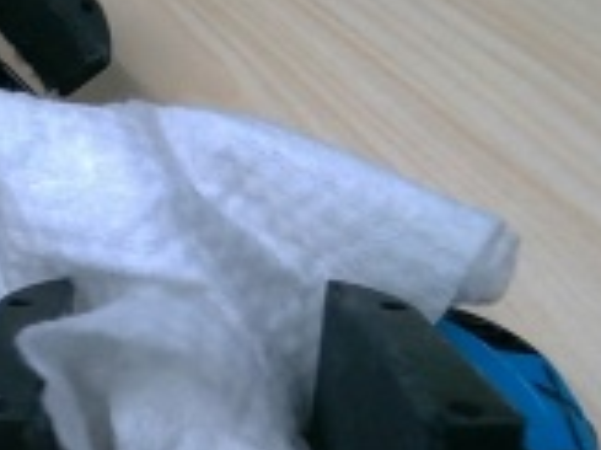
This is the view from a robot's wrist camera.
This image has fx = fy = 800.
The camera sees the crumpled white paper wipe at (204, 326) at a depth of 3.3 inches.
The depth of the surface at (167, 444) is 2.9 inches.
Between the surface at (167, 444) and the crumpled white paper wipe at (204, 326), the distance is 0.6 inches.
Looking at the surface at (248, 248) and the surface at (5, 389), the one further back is the surface at (248, 248).
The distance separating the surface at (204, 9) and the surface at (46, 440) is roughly 6.5 inches.
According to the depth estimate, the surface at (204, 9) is 8.4 inches from the camera.
